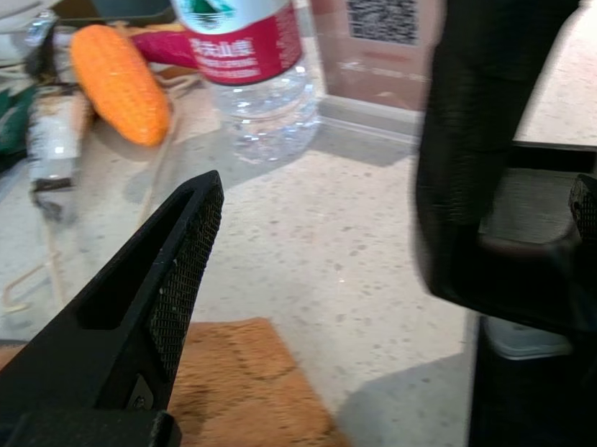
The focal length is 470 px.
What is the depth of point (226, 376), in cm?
17.5
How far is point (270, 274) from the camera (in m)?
0.241
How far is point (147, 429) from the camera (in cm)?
6.0
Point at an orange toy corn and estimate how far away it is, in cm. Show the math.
Pixel: (116, 80)
Opposite edges: (92, 103), (148, 68)
Apparent span = sqrt((148 - 92)^2 + (103 - 68)^2) = 66 px
Real span: about 4.5 cm
Distance = focal length * real span / apparent span = 470 * 4.5 / 66 = 32.0 cm
